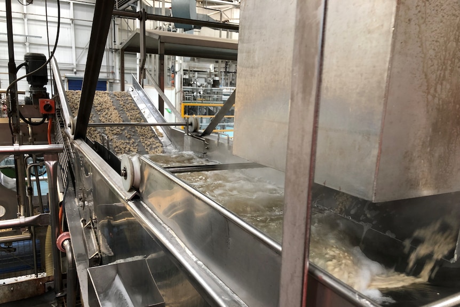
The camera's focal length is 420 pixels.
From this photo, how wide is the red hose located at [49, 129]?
The span of the red hose located at [49, 129] from edge to edge is 0.02 m.
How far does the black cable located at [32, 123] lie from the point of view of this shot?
The scene depth at the black cable located at [32, 123] is 3.19 m.
